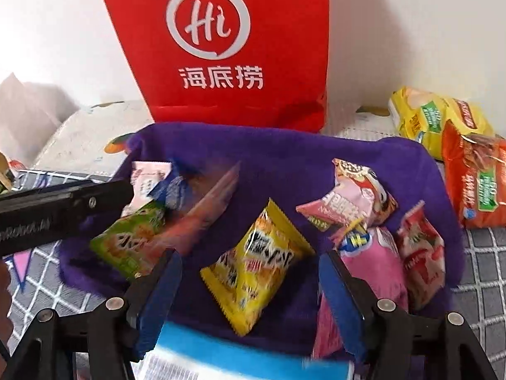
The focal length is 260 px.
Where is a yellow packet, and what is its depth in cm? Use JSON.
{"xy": [255, 270], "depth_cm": 16.4}
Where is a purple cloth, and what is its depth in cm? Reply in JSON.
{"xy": [287, 163], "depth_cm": 26.5}
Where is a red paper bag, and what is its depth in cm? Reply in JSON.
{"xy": [228, 21], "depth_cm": 19.6}
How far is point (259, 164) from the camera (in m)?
0.27
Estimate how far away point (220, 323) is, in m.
0.18
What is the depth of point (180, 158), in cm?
28.8
